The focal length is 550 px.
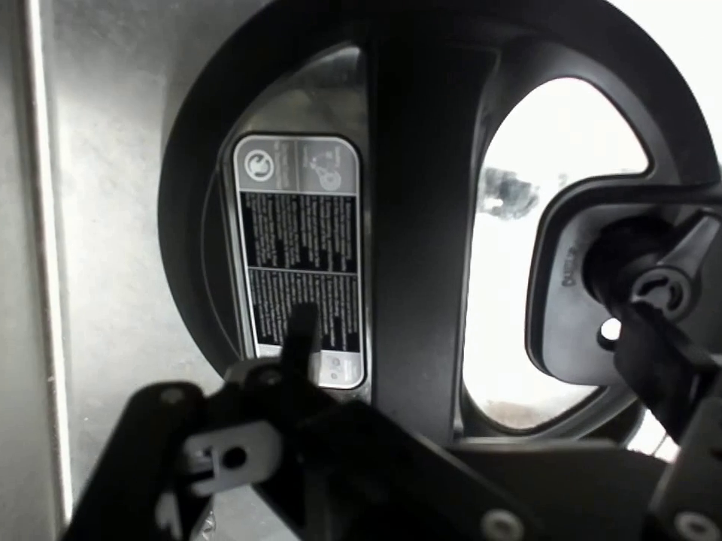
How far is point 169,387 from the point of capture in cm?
10.8

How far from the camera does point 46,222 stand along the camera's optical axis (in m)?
0.267

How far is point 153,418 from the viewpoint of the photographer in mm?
99

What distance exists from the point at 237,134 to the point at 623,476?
16.0 centimetres

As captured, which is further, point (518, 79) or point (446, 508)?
point (518, 79)

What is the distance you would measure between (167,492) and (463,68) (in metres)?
0.136

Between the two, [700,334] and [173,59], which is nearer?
[700,334]

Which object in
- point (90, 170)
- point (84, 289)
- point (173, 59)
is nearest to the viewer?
point (173, 59)

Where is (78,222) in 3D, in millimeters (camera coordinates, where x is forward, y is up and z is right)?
(271, 23, -138)

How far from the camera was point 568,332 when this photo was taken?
202 millimetres

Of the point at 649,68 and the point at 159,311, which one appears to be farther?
the point at 159,311

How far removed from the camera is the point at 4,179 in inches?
9.57

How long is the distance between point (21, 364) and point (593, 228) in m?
0.276

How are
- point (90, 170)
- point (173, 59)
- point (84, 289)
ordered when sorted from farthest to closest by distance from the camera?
point (84, 289), point (90, 170), point (173, 59)

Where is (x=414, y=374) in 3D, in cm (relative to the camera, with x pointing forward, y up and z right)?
(19.9, -3.8, 1.9)

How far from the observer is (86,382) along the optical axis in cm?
31.5

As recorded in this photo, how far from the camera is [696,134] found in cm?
17.8

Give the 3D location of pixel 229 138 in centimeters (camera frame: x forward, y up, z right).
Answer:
(19.7, 4.7, -4.7)

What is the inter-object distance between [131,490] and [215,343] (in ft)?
0.519

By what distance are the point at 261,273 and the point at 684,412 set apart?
14.6cm

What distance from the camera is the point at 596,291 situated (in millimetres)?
186

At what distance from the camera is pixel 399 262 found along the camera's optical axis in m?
0.186

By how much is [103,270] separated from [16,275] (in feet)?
0.122
